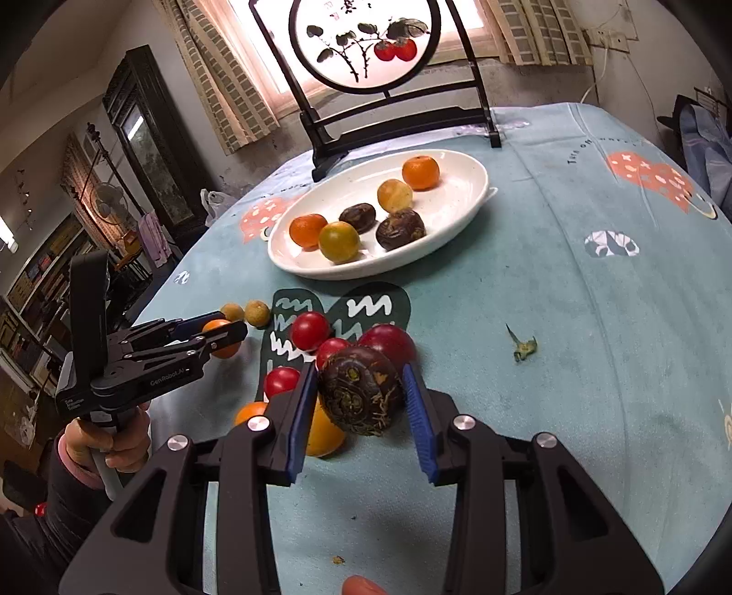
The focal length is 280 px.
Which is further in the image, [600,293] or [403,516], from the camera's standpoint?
[600,293]

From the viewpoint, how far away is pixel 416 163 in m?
0.298

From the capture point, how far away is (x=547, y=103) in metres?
0.688

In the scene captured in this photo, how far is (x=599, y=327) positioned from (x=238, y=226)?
1.755 feet

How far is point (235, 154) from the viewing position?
51.73 inches

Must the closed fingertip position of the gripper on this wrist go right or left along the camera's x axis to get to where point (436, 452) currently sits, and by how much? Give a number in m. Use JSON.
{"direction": "right", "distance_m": 0.019}

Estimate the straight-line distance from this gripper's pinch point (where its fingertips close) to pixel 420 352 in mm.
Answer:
61

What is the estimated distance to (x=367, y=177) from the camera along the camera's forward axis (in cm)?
38.6

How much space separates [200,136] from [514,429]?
1.851 meters

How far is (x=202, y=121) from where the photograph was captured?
117.9cm

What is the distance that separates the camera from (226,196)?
3.820 feet

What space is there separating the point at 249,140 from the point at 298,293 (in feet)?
3.624

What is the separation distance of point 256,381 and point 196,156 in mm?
1703

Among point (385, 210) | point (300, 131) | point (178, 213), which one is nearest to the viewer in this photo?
point (385, 210)

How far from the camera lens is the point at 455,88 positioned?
0.364 metres

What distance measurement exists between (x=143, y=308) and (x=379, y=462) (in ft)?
6.595

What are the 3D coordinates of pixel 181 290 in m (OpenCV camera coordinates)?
(-0.309, -0.014, 0.409)

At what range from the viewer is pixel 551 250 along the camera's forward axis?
18.5 cm

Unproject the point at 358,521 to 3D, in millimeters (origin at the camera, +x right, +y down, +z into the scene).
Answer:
(-2, 117, 114)

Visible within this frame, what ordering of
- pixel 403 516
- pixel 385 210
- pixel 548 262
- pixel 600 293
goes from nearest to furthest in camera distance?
pixel 403 516 < pixel 600 293 < pixel 548 262 < pixel 385 210

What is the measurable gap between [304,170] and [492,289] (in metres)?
0.572

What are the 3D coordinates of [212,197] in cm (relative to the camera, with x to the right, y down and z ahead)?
(-69.9, -47.4, 112.0)

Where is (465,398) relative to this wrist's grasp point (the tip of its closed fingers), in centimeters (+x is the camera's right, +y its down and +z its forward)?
(5.6, 1.9, 1.4)

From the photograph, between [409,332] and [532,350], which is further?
[409,332]

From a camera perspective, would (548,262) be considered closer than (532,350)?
No

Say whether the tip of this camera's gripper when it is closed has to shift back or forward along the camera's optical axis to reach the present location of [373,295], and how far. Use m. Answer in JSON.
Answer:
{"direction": "forward", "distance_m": 0.103}

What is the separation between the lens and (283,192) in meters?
0.529
